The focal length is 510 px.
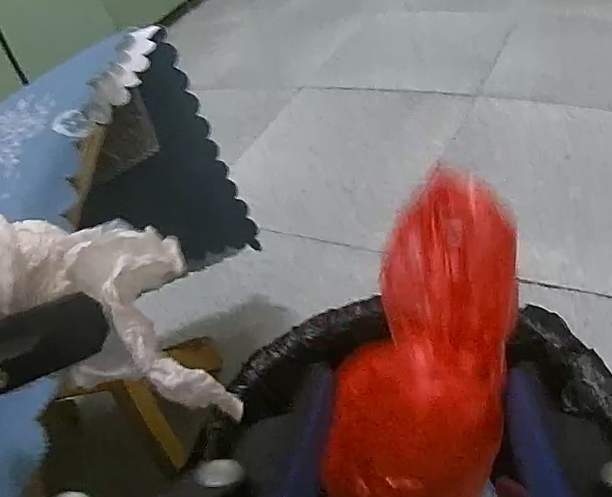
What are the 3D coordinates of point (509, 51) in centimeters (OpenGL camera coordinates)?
(49.7, 51.1, -115.6)

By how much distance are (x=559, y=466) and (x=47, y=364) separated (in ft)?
0.373

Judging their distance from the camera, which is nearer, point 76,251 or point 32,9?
point 76,251

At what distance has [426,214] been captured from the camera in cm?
11.5

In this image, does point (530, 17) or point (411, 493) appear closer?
point (411, 493)

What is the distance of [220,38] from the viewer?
181.3cm

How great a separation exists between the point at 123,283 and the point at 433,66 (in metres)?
1.223

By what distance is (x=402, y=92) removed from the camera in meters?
1.158

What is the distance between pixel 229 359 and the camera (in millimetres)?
804

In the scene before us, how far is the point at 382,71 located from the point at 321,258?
24.66 inches

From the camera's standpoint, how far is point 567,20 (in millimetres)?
1188

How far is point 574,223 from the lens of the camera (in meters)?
0.744

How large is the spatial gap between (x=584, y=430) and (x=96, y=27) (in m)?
2.264

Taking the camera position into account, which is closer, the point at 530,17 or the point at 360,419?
the point at 360,419

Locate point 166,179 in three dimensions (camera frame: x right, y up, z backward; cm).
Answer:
(-18.8, 9.0, -66.1)

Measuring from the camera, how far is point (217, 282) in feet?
3.055

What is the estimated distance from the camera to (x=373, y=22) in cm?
149.2
